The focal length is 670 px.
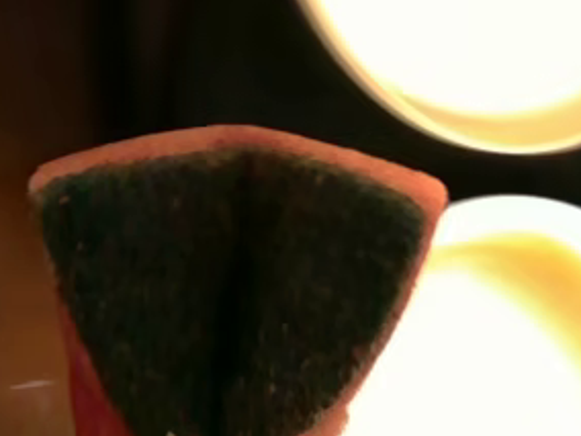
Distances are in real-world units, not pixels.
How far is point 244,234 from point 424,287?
149mm

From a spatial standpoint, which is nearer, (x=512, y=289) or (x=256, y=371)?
(x=256, y=371)

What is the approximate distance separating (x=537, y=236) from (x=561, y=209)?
1.2cm

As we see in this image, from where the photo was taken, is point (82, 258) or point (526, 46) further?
point (526, 46)

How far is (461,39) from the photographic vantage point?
8.70 inches

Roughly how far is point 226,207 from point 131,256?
1.3 cm

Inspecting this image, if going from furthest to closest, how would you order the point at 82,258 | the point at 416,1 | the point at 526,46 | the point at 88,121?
the point at 526,46 → the point at 416,1 → the point at 88,121 → the point at 82,258

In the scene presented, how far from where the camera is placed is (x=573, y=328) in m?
0.25

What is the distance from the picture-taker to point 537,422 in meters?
0.24

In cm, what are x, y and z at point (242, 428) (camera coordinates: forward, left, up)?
(8.0, 0.6, -2.6)

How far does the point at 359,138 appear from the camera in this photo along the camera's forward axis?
0.22m

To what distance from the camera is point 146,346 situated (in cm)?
8.1

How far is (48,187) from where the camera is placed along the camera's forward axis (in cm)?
8.2

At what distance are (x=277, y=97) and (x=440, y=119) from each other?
0.168 feet

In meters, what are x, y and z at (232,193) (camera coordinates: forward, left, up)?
(0.085, 0.008, 0.003)

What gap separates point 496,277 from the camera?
236mm

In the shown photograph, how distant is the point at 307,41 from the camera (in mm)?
209

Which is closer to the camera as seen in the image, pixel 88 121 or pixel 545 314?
pixel 88 121

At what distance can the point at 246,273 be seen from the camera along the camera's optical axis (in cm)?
8.5

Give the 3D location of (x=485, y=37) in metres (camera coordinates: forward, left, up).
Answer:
(0.225, -0.062, 0.058)

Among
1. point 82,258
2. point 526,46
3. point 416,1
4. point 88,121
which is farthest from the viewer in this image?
point 526,46

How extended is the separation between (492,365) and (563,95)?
94 millimetres

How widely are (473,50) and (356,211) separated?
0.15 meters
